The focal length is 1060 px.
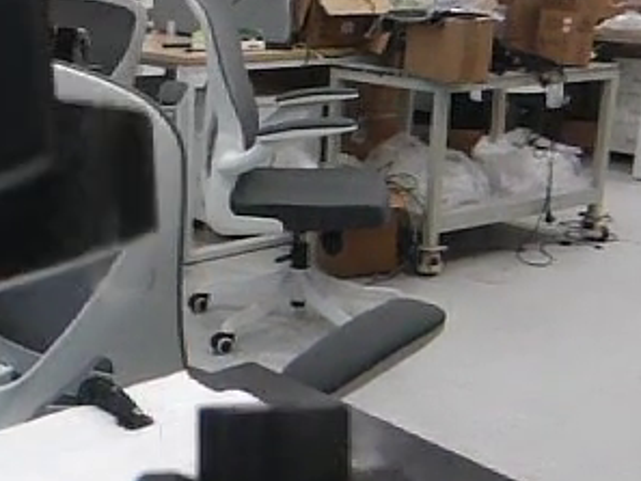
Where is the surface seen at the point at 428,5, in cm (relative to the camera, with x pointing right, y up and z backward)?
(34.9, 76.5, -347.5)

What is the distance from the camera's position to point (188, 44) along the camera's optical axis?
3604mm

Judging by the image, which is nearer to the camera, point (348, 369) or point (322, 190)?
point (348, 369)

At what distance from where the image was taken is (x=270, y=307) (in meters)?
3.12

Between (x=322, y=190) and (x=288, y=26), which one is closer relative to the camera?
(x=322, y=190)

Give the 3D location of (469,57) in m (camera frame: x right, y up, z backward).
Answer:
(0.469, 0.579, -3.380)

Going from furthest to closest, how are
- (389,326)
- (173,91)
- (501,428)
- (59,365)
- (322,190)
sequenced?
(173,91) > (322,190) > (501,428) > (389,326) > (59,365)

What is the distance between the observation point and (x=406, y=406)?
8.360ft

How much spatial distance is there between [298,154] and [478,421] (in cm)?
127.3

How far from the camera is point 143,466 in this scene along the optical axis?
695 mm

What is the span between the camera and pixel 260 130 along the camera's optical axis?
2.90m

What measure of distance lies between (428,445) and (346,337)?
432 millimetres

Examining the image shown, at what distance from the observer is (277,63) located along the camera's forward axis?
353.1 centimetres

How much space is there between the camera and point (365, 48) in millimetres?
3633

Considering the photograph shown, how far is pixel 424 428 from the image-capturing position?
2430 mm

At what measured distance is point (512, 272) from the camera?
363.9 centimetres

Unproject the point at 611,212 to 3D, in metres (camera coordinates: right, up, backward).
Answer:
(1.217, 0.117, -4.511)

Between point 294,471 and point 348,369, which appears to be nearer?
point 294,471

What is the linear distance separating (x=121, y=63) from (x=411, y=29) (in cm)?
100.9

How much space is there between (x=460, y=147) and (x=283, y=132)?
3.512 feet

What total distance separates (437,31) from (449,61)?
0.11m

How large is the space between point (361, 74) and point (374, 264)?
64.4cm

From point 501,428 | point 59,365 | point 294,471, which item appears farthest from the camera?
point 501,428
